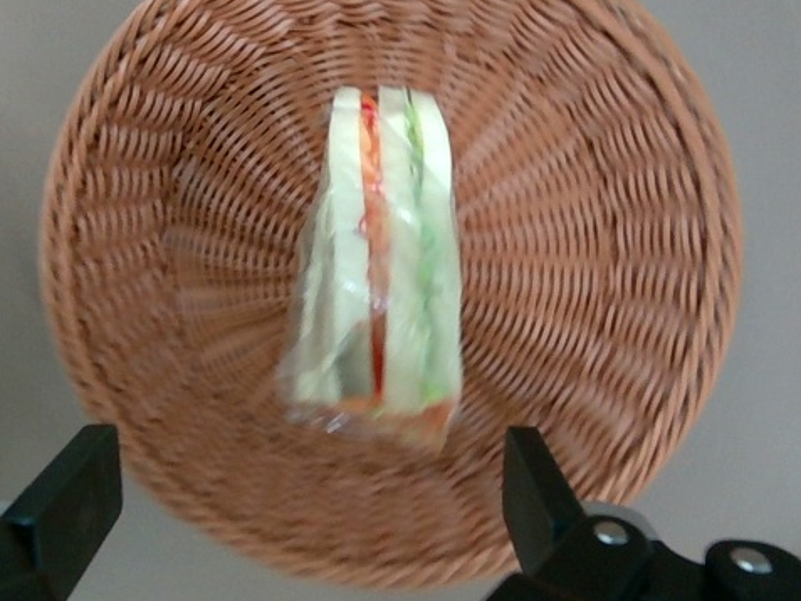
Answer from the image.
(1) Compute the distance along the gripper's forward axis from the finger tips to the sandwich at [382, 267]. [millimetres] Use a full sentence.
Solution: The remaining forward travel before the fingers are even with the sandwich at [382, 267] is 64 mm.
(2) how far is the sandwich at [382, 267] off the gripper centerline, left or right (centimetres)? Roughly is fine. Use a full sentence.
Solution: The left/right displacement of the sandwich at [382, 267] relative to the tool tip is 2 cm to the right.
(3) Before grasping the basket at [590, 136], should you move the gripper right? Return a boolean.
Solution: true
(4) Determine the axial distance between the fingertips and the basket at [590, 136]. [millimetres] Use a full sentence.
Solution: Depth-wise, along the approach, the basket at [590, 136] lies in front of the fingers by 147 mm.
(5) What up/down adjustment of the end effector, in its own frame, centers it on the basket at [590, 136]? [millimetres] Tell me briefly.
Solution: You'd move 70 mm up.
